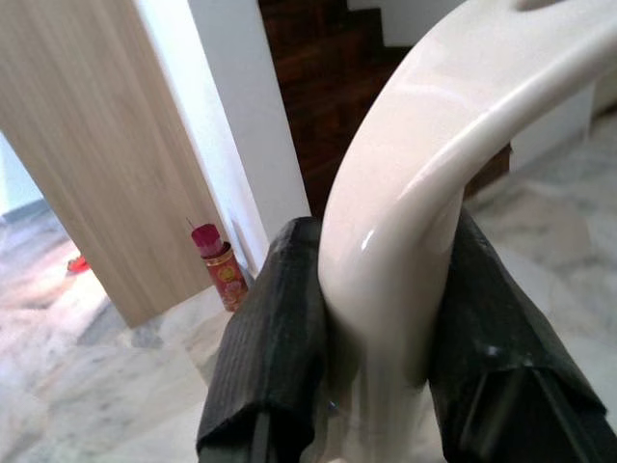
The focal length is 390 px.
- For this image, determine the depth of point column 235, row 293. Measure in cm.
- I'd estimate 121.5cm.
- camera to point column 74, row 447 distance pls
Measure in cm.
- I'd say 94.3cm.
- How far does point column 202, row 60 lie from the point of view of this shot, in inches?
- Close to 31.7in.
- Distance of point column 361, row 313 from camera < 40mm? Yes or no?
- no
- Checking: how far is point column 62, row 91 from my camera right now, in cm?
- About 97.9cm from the camera.
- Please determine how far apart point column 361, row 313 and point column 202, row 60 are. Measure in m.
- Roughly 0.857m in a straight line.
